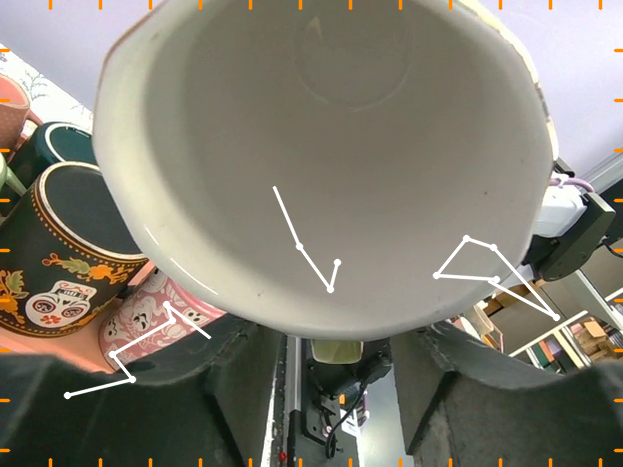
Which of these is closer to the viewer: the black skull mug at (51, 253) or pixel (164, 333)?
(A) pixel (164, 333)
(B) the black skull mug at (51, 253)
(B) the black skull mug at (51, 253)
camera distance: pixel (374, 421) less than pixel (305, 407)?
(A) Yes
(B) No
(B) No
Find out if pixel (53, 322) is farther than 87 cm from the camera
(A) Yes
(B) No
(B) No
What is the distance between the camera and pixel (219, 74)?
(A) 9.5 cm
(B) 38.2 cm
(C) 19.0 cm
(A) 9.5 cm
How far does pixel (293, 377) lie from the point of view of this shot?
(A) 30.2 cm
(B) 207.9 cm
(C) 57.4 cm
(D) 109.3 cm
(C) 57.4 cm
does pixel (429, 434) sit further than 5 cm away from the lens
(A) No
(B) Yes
(B) Yes
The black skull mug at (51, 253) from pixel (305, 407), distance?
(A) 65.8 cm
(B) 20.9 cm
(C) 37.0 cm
(C) 37.0 cm
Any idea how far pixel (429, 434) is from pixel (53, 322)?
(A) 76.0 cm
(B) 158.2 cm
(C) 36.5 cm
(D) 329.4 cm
(C) 36.5 cm
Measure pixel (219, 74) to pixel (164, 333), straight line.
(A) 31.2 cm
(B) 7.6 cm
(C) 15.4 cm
(A) 31.2 cm
